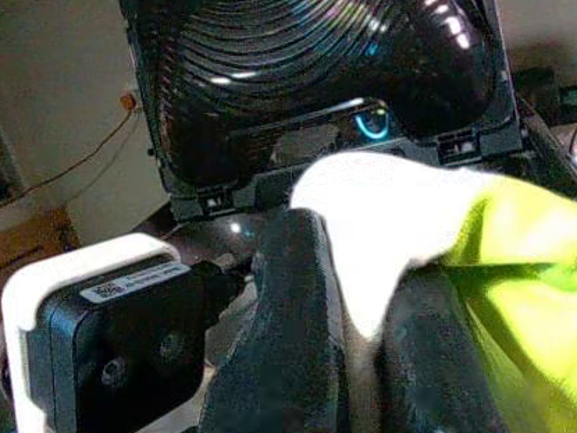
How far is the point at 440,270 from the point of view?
0.254 ft

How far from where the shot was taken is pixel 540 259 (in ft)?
0.28

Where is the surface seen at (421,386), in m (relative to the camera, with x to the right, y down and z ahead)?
(0.015, 0.019, 0.062)

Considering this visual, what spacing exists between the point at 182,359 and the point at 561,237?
10.2 cm

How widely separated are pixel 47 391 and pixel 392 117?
26.23 inches

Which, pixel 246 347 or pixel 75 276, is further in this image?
pixel 75 276

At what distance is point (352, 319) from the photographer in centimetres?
7.4

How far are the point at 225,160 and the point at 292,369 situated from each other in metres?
0.80

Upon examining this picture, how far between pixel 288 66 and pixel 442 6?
0.695 ft

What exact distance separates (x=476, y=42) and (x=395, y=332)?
0.68 meters

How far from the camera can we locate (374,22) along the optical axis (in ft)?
2.29

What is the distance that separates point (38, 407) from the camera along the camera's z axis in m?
0.13

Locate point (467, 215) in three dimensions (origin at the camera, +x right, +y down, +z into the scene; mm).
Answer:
(26, 0, 81)

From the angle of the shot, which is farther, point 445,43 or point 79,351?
point 445,43

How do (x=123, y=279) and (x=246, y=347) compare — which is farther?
(x=123, y=279)

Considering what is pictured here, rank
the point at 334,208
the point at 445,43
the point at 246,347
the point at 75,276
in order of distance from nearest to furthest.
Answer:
the point at 246,347 → the point at 334,208 → the point at 75,276 → the point at 445,43

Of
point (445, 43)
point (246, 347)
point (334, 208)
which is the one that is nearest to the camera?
point (246, 347)

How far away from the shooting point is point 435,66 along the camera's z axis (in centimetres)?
69.6

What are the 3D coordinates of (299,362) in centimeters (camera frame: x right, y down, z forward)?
(0.1, 1.6, 6.3)

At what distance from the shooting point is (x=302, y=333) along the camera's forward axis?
66 millimetres

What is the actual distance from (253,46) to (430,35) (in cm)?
23.5

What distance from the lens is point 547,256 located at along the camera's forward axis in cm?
8.4

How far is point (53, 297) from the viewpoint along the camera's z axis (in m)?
0.12
